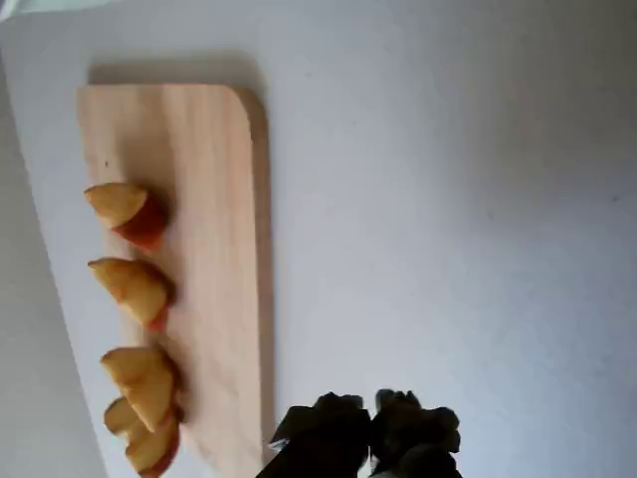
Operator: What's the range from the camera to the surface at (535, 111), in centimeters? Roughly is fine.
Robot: 6 centimeters
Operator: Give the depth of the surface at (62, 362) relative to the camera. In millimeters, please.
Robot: 442 millimeters
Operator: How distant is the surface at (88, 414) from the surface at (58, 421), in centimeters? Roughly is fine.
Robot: 4 centimeters
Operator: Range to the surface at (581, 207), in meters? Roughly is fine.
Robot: 0.06 meters
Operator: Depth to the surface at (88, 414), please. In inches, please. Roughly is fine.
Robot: 19 inches
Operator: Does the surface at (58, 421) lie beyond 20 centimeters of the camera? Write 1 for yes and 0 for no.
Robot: 1
